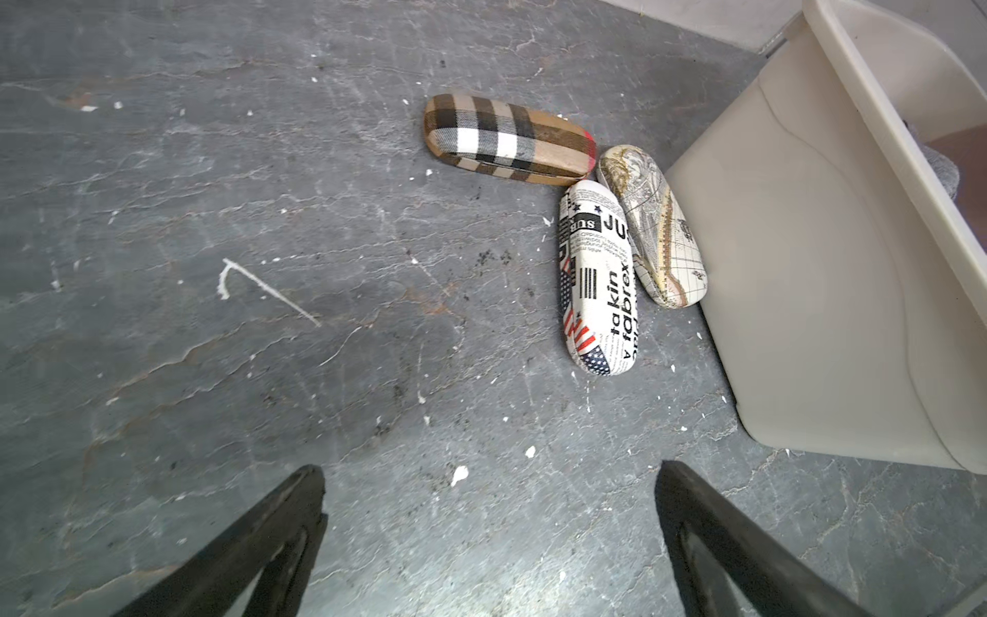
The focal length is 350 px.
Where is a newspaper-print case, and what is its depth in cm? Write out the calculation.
Position in the image: (598, 278)
Opposite edges: (588, 180), (604, 375)
Size in pixels = √((604 - 588)² + (375 - 180)²) = 196 px
Real size ≈ 15.6 cm
Distance from the camera = focal length × real size / size in pixels = 350 × 15.6 / 196 = 27.9 cm
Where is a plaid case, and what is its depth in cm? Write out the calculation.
Position in the image: (510, 140)
Opposite edges: (423, 121), (595, 161)
Size in pixels = √((595 - 423)² + (161 - 121)²) = 177 px
Real size ≈ 15.5 cm
Distance from the camera = focal length × real size / size in pixels = 350 × 15.5 / 177 = 30.6 cm
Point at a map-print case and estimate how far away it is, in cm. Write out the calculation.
Position in the image: (654, 227)
Opposite edges: (620, 145), (686, 306)
Size in pixels = √((686 - 620)² + (306 - 145)²) = 174 px
Real size ≈ 15.7 cm
Distance from the camera = focal length × real size / size in pixels = 350 × 15.7 / 174 = 31.6 cm
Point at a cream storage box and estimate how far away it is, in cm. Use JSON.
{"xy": [801, 268], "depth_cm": 25.3}
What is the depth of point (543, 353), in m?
0.270
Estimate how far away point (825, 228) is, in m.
0.236
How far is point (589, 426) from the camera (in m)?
0.264
